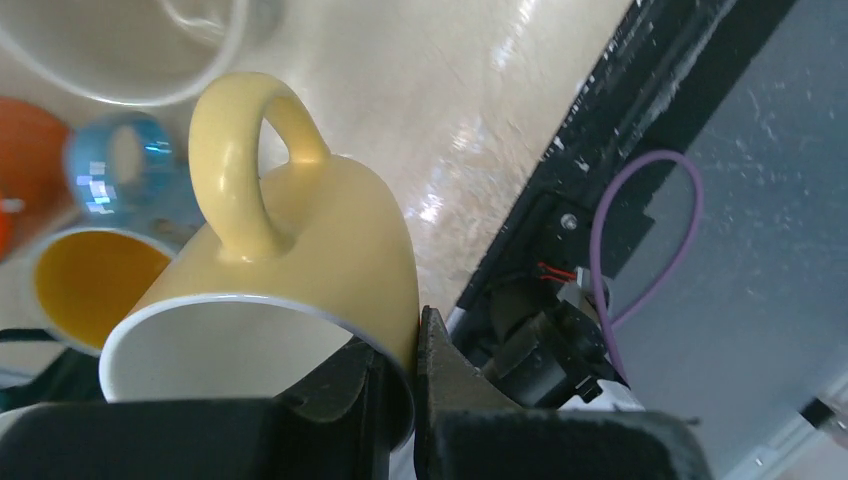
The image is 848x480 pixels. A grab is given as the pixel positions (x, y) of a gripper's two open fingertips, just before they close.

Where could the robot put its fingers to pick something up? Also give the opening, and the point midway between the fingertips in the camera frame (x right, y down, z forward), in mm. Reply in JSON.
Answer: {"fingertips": [[597, 163], [630, 181]], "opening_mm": 37, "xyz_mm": [149, -58, 348]}

